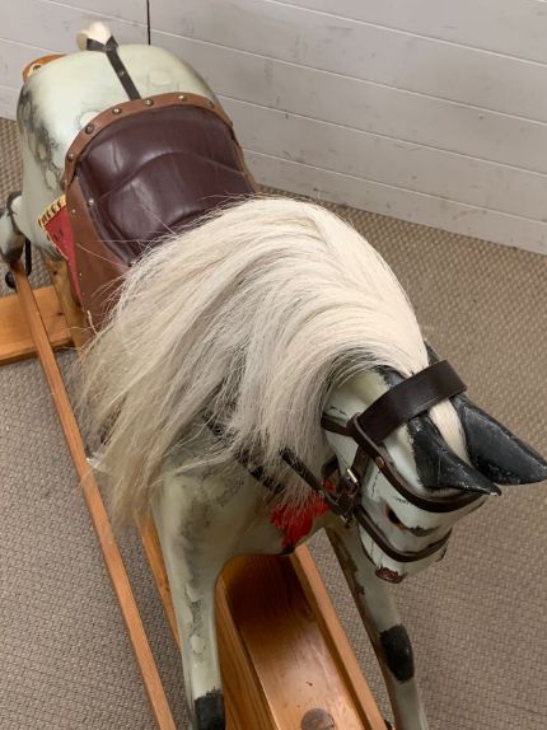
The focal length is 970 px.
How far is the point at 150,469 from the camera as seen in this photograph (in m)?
1.02

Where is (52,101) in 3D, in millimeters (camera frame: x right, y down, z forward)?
(-298, -357, 1316)

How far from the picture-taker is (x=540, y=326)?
2117mm

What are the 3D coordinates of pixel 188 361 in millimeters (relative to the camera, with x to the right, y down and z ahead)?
(-80, -3, 924)

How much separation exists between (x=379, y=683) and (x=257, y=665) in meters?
0.53

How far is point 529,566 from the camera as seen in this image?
71.2 inches

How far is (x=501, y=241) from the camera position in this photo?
2232 millimetres

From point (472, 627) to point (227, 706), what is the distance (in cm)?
52

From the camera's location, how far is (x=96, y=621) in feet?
5.56

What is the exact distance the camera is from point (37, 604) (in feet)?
5.58

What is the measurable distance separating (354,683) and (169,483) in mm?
485

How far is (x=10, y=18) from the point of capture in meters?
2.06

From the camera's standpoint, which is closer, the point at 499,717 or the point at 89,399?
the point at 89,399

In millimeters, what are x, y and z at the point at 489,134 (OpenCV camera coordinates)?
(441, -472, 1998)

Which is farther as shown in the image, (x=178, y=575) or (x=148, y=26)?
(x=148, y=26)

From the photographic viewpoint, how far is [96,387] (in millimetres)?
1087

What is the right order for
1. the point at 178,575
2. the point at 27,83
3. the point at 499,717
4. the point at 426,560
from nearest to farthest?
the point at 426,560 < the point at 178,575 < the point at 27,83 < the point at 499,717

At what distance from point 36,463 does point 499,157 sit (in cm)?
113

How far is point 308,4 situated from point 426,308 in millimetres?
675

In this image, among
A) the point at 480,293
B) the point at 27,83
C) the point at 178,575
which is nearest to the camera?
the point at 178,575

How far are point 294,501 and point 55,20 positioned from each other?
1424 mm

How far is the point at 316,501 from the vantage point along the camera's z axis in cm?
102

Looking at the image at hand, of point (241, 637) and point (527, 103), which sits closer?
point (241, 637)
